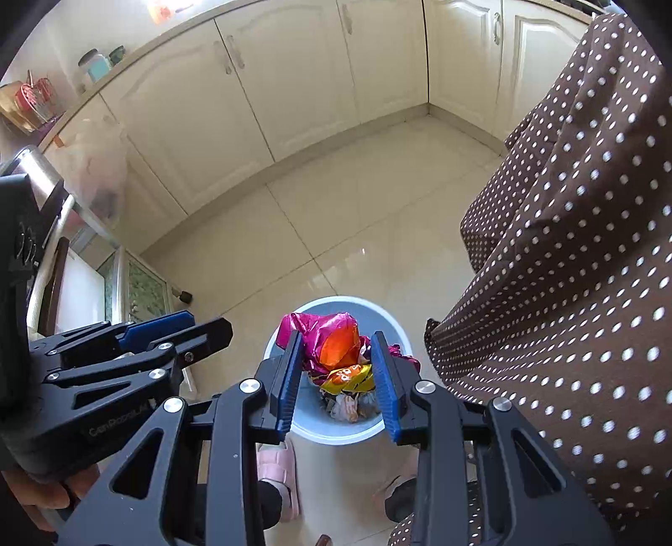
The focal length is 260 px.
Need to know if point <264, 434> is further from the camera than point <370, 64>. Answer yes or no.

No

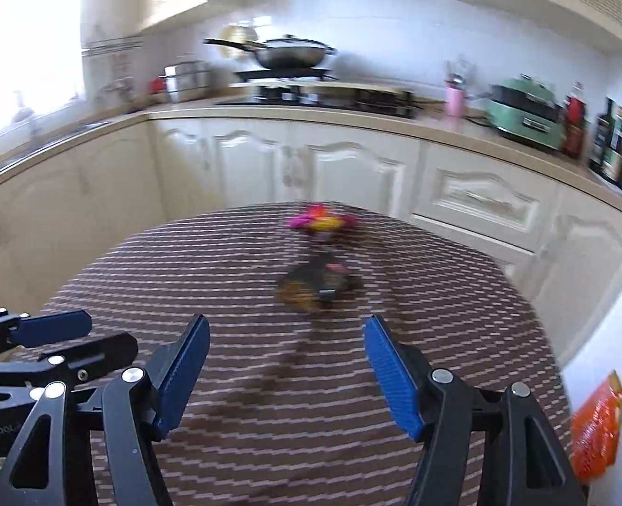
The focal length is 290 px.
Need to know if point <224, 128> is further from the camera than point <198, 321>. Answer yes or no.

Yes

